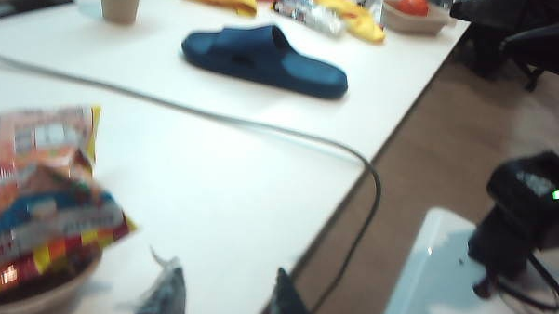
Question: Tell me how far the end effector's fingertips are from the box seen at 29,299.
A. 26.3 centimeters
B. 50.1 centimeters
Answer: A

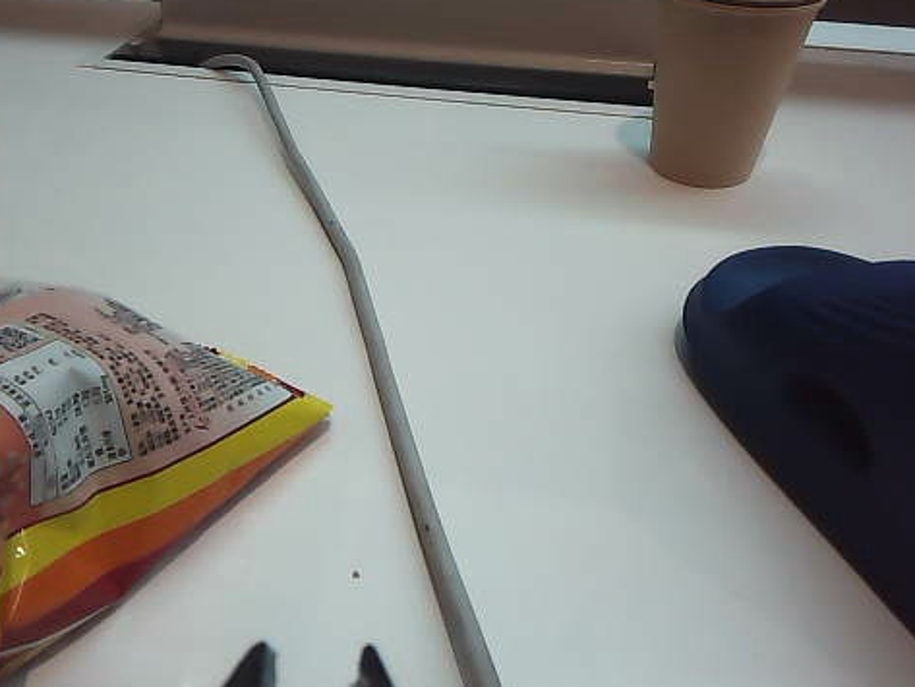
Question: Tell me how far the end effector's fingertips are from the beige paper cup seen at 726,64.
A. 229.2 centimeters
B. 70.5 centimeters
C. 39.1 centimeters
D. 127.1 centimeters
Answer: C

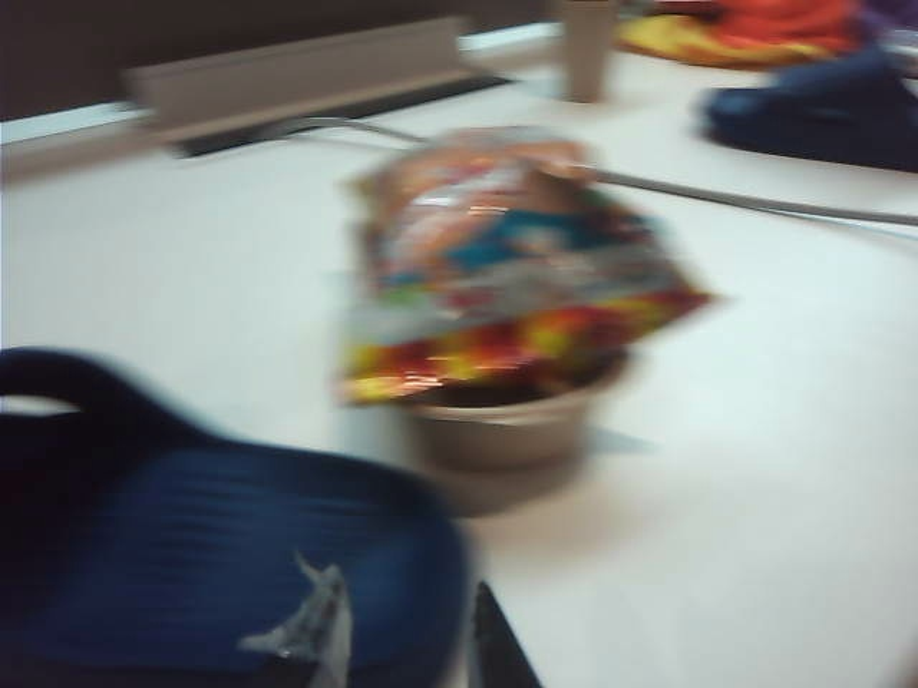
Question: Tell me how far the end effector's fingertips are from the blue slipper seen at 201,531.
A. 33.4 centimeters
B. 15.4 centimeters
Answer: B

